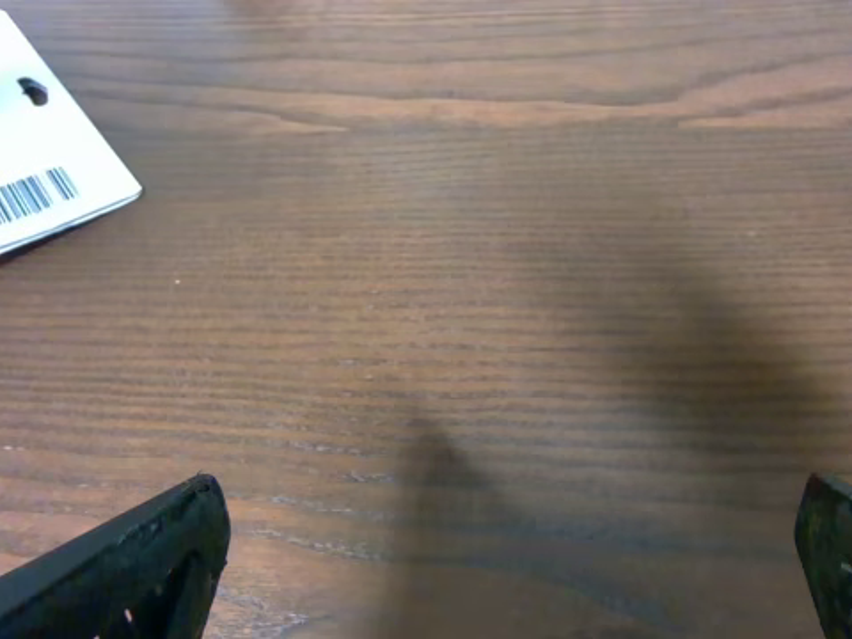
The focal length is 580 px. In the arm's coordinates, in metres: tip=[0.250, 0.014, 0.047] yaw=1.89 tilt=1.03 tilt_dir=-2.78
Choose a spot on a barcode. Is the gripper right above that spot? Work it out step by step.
Barcode: at (23, 196)
Going straight down, the gripper lands at: (518, 591)
Gap right in the picture ≈ -0.193 m
Gap up in the picture ≈ 0.137 m
Picture right, in the arm's axes = (cos(yaw), sin(yaw)) = (cos(1.89), sin(1.89)) = (-0.314, 0.949)
Picture up, in the arm's axes = (-sin(yaw), cos(yaw)) = (-0.949, -0.314)
Move = gap right × picture right + gap up × picture up = -0.193 × (-0.314, 0.949) + 0.137 × (-0.949, -0.314) = (-0.069, -0.226) m
Target = tip + move = (0.250, 0.014) + (-0.069, -0.226) = (0.181, -0.212) m
Distance to move = √((-0.069)² + (-0.226)²) = 0.236 m
Lined up (within 0.02 m)? 0.236 ≥ 0.02, so no
